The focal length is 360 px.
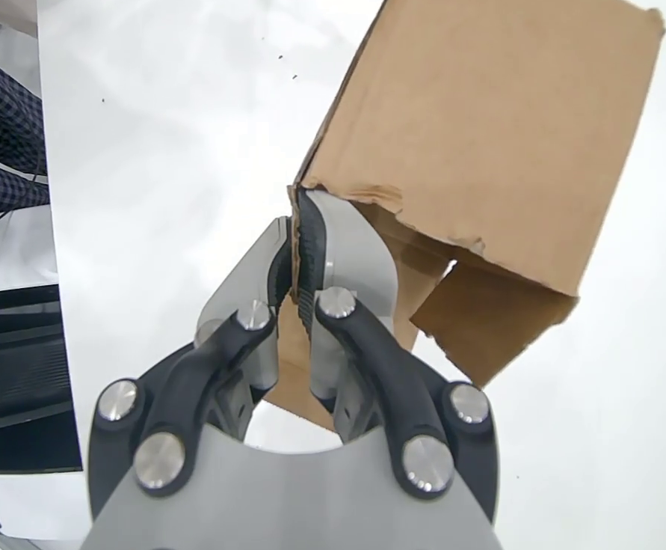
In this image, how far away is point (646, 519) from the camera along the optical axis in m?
0.314

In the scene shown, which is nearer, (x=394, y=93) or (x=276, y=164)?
(x=394, y=93)

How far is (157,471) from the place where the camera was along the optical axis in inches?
2.28

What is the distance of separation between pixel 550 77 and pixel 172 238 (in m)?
0.306

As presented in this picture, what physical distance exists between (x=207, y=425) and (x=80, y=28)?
42.3 cm

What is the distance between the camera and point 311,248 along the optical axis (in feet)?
0.331

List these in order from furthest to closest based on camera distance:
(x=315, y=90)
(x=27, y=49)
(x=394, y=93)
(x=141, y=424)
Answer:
(x=27, y=49)
(x=315, y=90)
(x=394, y=93)
(x=141, y=424)

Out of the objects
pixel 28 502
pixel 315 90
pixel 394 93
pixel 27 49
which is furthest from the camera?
pixel 27 49

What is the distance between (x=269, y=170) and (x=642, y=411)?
1.218ft

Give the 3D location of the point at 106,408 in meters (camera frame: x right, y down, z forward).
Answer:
(-0.043, 0.026, 0.069)

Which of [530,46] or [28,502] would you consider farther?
[28,502]

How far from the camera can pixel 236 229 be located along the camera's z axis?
0.313 metres

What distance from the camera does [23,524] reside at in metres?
0.611

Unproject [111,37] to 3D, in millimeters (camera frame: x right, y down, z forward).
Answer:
(-218, -229, 298)

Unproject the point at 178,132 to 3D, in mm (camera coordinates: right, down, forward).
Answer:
(-146, -130, 306)

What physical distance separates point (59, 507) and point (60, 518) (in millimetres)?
21

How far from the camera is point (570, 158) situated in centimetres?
9.9

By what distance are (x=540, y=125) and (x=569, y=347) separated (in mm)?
267

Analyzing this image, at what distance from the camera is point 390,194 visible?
9.7 cm

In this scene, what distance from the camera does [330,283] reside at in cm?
9.4

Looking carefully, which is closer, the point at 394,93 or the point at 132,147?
the point at 394,93

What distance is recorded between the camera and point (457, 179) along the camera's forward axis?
9.7cm

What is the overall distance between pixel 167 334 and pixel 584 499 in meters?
0.378
